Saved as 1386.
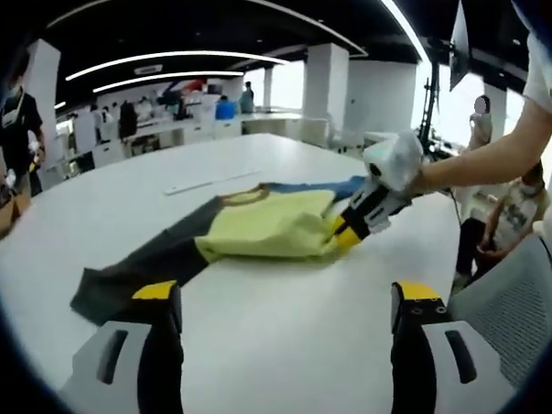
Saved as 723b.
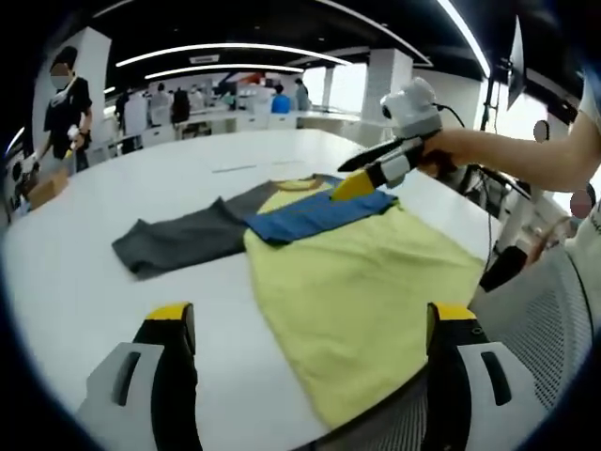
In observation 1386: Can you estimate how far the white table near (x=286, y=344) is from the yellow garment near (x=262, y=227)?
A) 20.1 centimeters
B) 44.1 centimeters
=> A) 20.1 centimeters
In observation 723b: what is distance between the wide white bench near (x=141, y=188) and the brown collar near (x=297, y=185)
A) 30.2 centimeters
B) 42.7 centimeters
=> B) 42.7 centimeters
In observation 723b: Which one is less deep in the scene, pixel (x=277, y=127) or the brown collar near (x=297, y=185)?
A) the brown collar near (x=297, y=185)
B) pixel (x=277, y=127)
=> A) the brown collar near (x=297, y=185)
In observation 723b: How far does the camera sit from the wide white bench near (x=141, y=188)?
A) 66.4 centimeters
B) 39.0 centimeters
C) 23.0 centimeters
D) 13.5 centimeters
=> B) 39.0 centimeters
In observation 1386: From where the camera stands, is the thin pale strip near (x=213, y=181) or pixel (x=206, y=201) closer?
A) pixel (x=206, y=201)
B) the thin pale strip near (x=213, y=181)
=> A) pixel (x=206, y=201)
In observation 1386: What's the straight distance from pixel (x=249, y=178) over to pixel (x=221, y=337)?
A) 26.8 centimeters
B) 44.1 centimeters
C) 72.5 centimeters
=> B) 44.1 centimeters
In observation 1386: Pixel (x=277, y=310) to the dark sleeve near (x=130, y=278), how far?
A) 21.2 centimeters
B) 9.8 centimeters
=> A) 21.2 centimeters
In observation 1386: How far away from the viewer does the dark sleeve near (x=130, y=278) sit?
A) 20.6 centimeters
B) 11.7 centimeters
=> A) 20.6 centimeters
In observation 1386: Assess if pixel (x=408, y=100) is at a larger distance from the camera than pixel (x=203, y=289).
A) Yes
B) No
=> A) Yes
